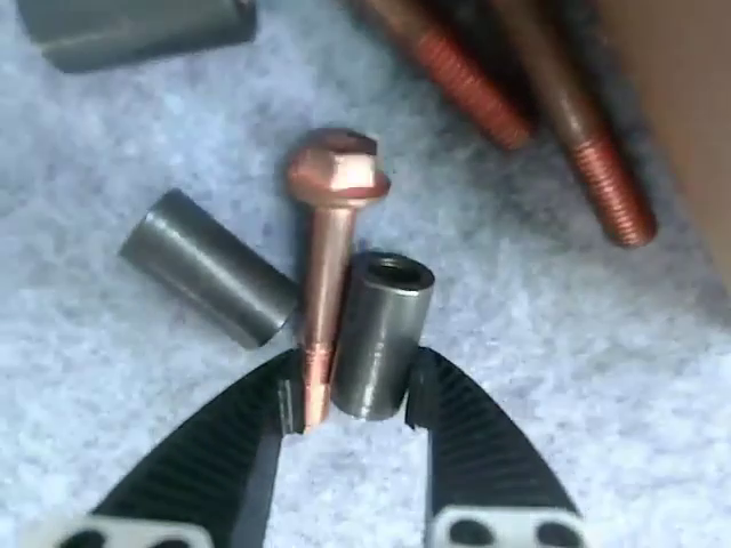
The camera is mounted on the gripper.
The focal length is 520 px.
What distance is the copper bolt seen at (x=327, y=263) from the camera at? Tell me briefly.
Depth: 12.4 centimetres.
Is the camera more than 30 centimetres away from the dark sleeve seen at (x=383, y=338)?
nope
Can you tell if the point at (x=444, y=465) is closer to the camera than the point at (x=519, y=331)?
yep
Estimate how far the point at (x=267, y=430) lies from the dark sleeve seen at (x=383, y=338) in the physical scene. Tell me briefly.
Estimated: 3.5 centimetres.
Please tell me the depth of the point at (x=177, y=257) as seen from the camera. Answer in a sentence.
That's 12.0 centimetres.
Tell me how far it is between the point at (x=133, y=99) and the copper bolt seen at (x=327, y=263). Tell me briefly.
About 5.6 centimetres, straight-line.
